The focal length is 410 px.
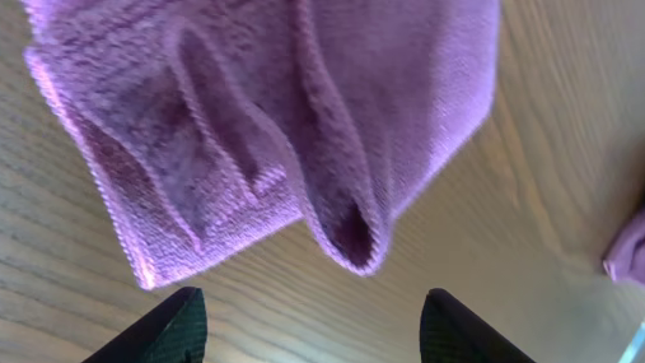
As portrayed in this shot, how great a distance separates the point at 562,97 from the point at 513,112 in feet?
0.197

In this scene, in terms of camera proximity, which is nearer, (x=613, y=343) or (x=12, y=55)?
(x=12, y=55)

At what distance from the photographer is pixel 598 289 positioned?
518mm

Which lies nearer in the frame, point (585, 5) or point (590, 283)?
point (585, 5)

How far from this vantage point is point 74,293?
5.54 inches

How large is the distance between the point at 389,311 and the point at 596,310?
16.84 inches

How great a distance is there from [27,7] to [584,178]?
0.408 metres

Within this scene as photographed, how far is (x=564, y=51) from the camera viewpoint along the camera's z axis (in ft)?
0.891

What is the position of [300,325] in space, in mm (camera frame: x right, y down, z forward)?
(-11, 74, 215)

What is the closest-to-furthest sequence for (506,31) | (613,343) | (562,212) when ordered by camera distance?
(506,31) < (562,212) < (613,343)

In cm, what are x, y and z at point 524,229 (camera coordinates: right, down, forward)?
(16.0, 3.8, 33.2)

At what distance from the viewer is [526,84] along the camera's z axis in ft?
0.850

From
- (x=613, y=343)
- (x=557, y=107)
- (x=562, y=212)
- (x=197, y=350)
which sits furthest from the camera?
(x=613, y=343)

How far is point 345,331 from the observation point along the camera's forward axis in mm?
240

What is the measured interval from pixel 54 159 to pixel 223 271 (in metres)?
0.079

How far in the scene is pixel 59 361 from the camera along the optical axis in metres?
0.146

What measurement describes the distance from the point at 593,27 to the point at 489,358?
30.2 cm

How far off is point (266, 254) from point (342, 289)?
60mm

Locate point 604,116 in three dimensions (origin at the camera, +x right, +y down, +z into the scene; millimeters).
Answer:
(235, -54, 346)

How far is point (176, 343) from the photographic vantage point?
0.078 metres

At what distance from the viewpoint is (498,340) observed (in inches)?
2.80

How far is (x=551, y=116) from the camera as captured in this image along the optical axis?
0.292 m

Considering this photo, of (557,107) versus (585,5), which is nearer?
(585,5)
